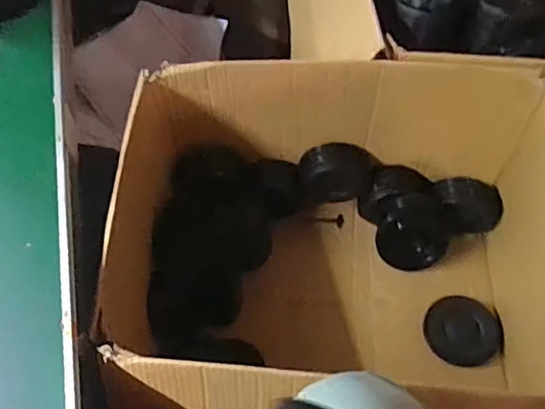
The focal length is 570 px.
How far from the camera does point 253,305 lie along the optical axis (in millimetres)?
946

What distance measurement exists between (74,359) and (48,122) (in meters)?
0.33

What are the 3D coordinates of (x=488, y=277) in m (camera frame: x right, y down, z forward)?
(0.391, 0.134, 1.039)

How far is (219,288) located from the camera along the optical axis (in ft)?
3.09

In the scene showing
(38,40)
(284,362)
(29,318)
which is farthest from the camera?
(284,362)

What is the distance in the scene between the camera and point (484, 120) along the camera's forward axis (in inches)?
36.00

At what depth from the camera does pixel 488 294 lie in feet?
3.37

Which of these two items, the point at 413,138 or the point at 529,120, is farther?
the point at 413,138

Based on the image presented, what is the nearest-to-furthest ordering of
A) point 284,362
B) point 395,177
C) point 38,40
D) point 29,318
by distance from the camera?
point 29,318, point 38,40, point 284,362, point 395,177

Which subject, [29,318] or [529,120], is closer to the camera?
[29,318]

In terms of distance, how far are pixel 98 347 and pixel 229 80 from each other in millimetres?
446

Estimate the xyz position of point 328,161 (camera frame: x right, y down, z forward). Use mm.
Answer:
(100, -76, 1023)

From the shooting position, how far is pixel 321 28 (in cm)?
104.9

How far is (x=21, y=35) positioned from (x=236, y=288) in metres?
0.51

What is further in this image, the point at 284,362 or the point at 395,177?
the point at 395,177

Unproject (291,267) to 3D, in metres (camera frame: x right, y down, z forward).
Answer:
(0.032, 0.113, 1.003)

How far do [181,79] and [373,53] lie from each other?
11.44 inches

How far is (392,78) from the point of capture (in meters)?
0.89

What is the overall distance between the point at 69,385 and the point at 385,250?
630mm

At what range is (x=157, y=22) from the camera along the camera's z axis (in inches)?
50.16

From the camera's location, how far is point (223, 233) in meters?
0.96

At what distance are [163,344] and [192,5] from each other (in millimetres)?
1110

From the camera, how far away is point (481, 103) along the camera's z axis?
899 mm
